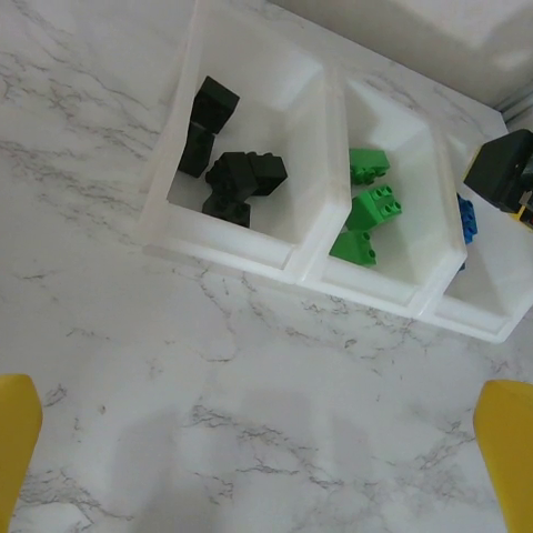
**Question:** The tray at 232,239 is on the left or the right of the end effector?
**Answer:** Left.

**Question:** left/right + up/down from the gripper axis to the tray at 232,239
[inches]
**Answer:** 0.7 inches left / 2.2 inches down.

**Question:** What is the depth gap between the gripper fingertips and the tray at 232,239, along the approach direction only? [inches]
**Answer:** 7.5 inches.

